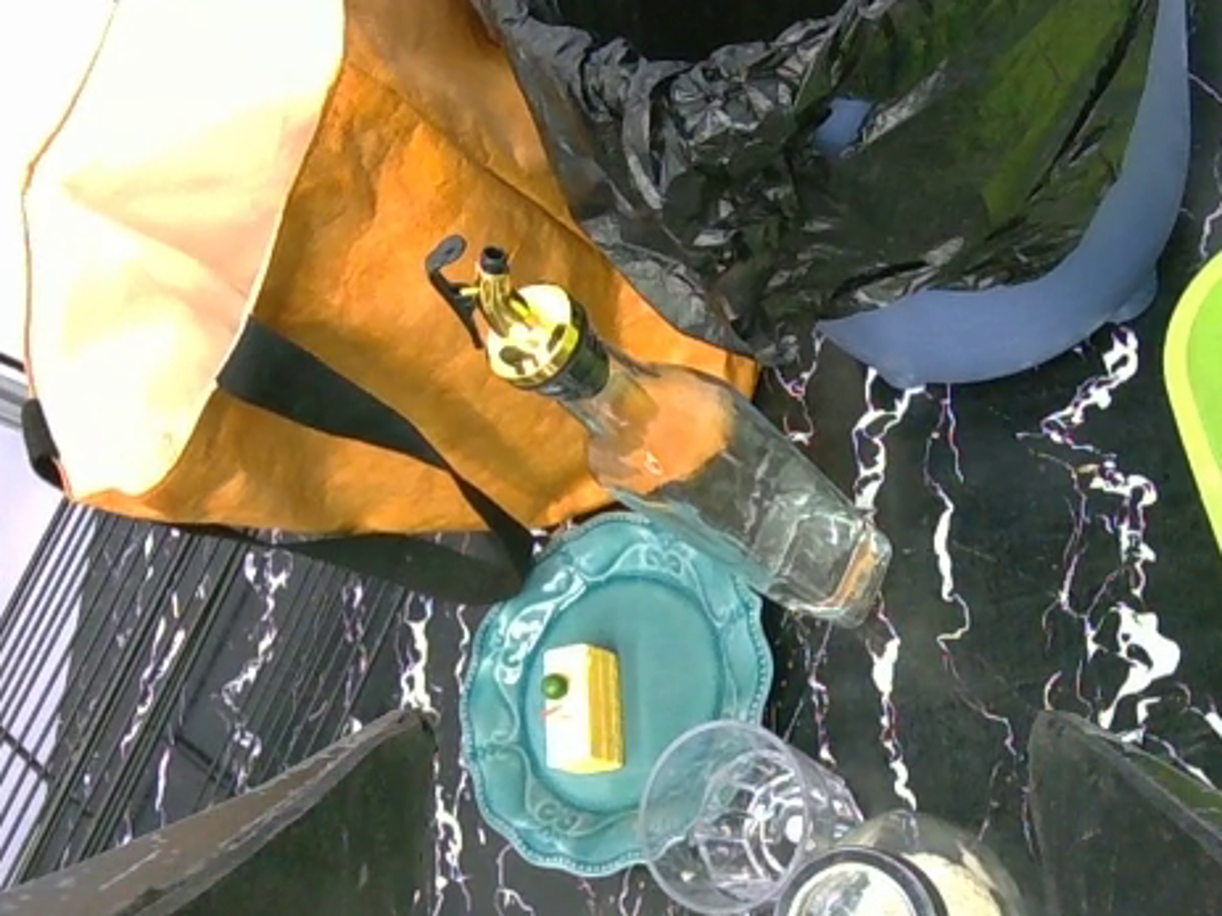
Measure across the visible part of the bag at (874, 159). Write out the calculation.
True size ≈ 21.0 cm
Endpoints: (552, 159), (1120, 159)
Size in the image = 1120 − 552 = 568 px
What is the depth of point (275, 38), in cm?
41.2
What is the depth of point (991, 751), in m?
0.491
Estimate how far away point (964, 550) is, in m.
0.526
